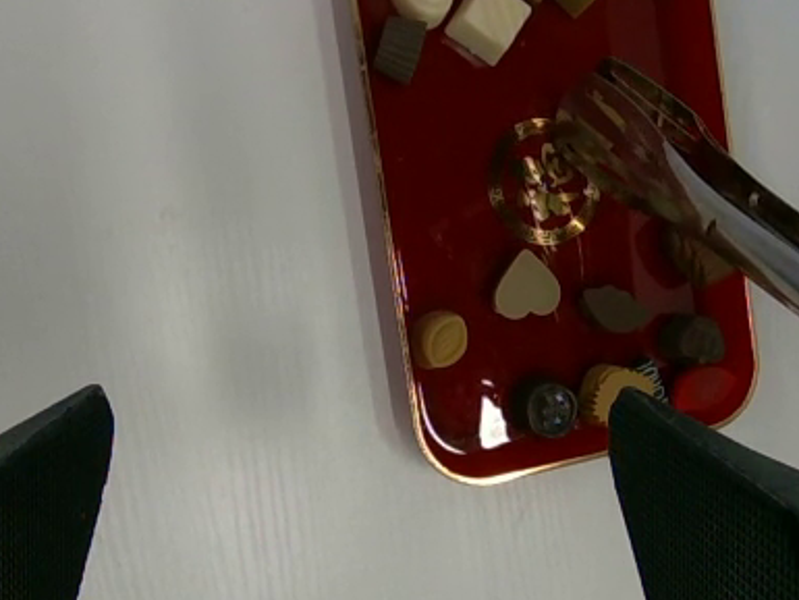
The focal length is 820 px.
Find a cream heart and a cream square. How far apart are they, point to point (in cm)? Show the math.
Cream heart: pixel (530, 289), depth ≈ 34.1 cm
Cream square: pixel (492, 13), depth ≈ 33.4 cm
Gap in the image plane ≈ 11.4 cm
Depth gap = 34.1 - 33.4 = 0.7 cm
Total distance = √(gap in the image plane² + depth gap²) = √(11.4² + 0.7²) = 11.4 cm
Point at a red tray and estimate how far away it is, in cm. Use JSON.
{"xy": [438, 127], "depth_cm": 34.4}
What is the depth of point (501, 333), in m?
0.35
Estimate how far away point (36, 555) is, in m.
0.12
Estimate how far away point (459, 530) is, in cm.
34.8
